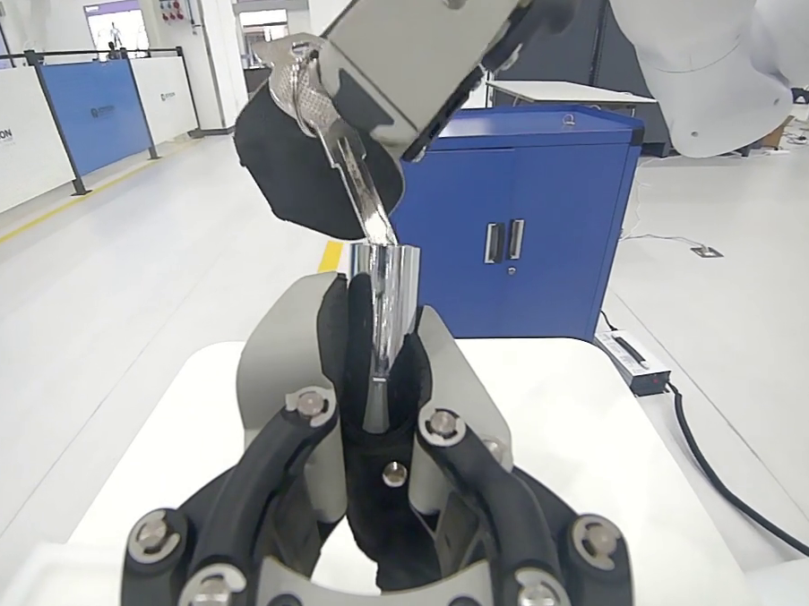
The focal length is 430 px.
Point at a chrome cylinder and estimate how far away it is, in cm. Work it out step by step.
Pixel: (391, 267)
Edges: (385, 245), (385, 431)
Size in the image = 431 - 245 = 186 px
Physical size ~ 4.7 cm
Distance from the camera = focal length * physical size / size in the image = 430 * 4.7 / 186 = 10.9 cm
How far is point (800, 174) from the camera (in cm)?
319.0
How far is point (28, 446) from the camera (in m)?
1.28
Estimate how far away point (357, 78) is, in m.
0.10
